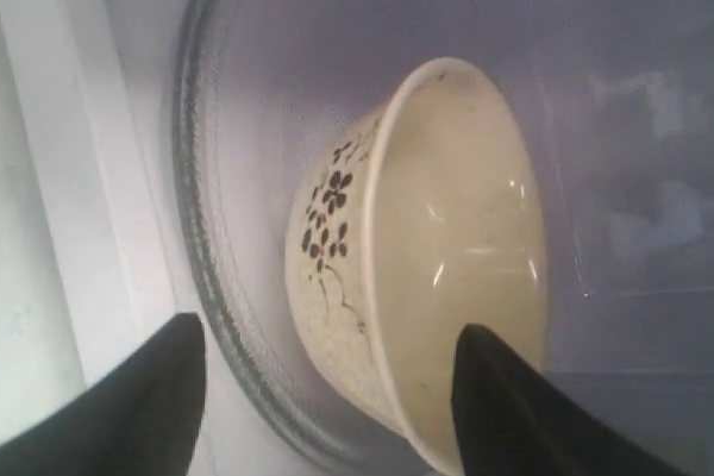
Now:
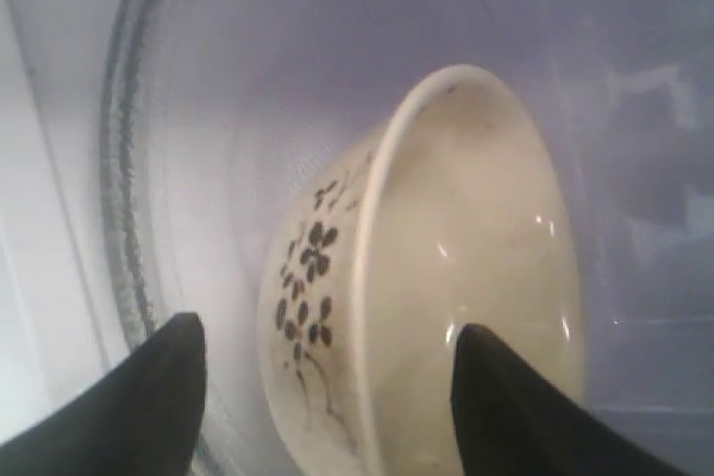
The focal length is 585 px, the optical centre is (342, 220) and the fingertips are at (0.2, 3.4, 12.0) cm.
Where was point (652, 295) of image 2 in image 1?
[623, 273]
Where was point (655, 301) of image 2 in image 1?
[625, 278]
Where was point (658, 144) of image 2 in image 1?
[636, 141]
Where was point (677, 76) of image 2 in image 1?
[662, 81]
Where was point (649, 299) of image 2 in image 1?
[620, 276]
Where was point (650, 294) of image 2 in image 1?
[621, 272]
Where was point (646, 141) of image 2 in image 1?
[625, 138]
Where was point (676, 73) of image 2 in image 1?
[661, 78]
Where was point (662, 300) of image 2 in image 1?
[631, 277]
